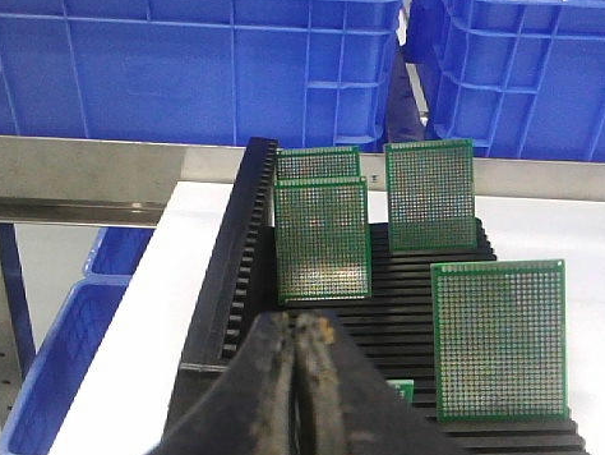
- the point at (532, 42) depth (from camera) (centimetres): 52
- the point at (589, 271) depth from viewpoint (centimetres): 49
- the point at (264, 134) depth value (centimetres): 58
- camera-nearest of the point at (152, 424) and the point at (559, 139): point at (152, 424)
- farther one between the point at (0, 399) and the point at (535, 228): point at (0, 399)
